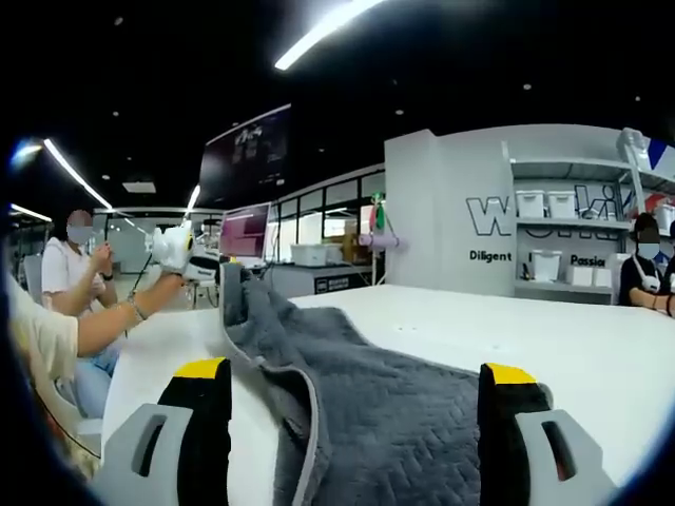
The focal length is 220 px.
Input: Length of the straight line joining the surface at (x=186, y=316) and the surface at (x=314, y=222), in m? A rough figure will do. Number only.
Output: 4.7
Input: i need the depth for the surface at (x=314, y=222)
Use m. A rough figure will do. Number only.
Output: 5.0
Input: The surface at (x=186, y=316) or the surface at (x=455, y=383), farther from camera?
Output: surface at (x=186, y=316)
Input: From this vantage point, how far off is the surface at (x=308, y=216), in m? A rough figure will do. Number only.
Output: 5.2
